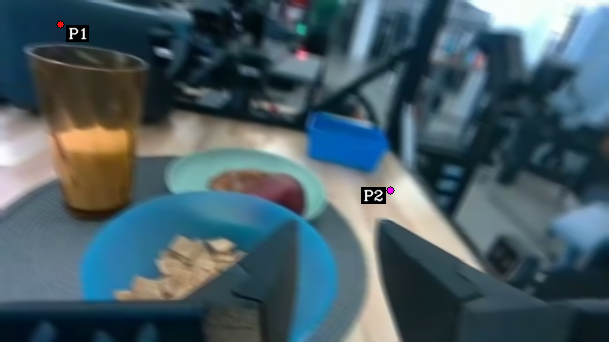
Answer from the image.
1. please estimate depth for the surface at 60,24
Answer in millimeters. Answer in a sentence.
The surface at 60,24 appears at a camera distance of 470 mm.
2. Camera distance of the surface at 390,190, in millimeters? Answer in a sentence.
The estimated depth of the surface at 390,190 from the camera is 582 mm.
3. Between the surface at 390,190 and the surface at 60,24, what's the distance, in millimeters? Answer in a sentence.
The segment joining the surface at 390,190 and the surface at 60,24 has a length of 566 mm.
